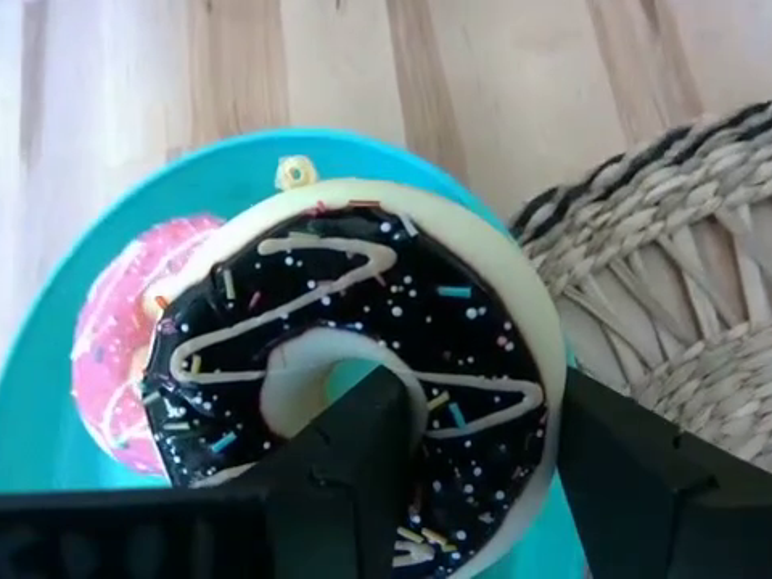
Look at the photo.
Q1. From the viewpoint of someone facing the lens, which side is the chocolate-glazed donut at (353, 306) on when compared to the pink donut at (111, 346), left or right? Answer in JSON.
A1. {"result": "left"}

Q2. In a horizontally flipped copy of this photo, which side of the pink donut at (111, 346) would the chocolate-glazed donut at (353, 306) be on: right or left? Answer in JSON.
A2. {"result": "left"}

Q3. Suppose a depth sensor's output is colored so far things are bright and near things are dark. Which of the chocolate-glazed donut at (353, 306) or the pink donut at (111, 346) shows up brighter? Answer in JSON.
A3. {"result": "the pink donut"}

